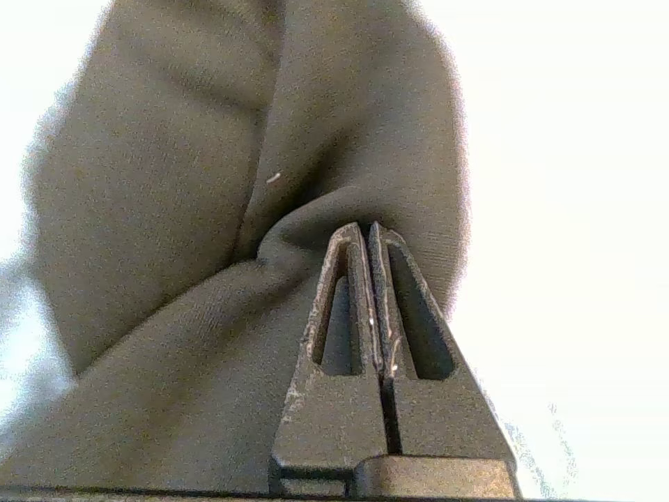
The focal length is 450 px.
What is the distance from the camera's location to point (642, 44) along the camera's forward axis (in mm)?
264

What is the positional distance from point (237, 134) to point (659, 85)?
24.8cm

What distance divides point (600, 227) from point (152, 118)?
0.784 feet

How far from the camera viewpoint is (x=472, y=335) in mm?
214

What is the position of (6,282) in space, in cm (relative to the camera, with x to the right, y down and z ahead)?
(-12.5, 1.2, 16.6)

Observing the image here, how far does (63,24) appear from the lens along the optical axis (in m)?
0.21

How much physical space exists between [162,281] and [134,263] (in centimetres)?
1.2

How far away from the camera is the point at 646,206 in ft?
0.86

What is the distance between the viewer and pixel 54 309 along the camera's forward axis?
159mm

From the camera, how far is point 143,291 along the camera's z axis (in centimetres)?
16.8

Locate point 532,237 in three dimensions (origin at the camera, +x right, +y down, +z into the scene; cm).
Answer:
(10.7, -0.7, 24.3)

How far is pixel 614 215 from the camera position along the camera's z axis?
0.26 meters

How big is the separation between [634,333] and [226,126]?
22.5cm

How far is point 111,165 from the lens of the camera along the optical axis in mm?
170

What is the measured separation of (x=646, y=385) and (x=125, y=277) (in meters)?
0.25

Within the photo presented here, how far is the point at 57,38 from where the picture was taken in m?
0.21

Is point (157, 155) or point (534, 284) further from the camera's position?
point (534, 284)

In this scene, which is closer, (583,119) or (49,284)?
(49,284)

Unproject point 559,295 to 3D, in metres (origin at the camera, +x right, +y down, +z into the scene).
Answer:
(0.117, 0.023, 0.233)

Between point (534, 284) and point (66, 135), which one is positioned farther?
point (534, 284)

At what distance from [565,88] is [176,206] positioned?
233mm
